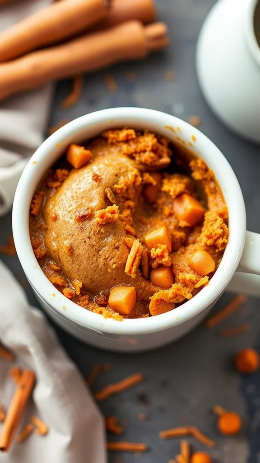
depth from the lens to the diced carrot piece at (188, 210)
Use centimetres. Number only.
28.8
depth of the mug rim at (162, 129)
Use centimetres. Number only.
28.9
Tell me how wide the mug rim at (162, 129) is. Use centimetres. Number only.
8.2
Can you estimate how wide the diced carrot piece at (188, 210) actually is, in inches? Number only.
0.5
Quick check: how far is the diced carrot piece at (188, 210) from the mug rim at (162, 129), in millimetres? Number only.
32
